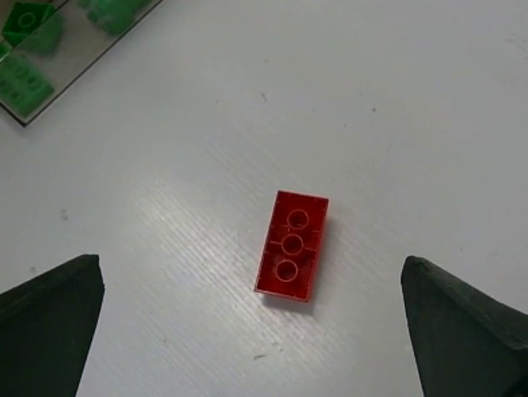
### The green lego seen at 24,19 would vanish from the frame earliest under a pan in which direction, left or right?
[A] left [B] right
[B] right

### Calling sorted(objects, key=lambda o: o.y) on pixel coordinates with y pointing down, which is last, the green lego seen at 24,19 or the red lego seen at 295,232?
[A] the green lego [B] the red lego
[B] the red lego

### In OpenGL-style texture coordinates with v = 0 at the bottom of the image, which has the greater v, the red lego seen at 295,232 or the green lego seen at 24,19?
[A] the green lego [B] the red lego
[A] the green lego

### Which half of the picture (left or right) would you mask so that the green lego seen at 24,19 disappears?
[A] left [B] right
[A] left

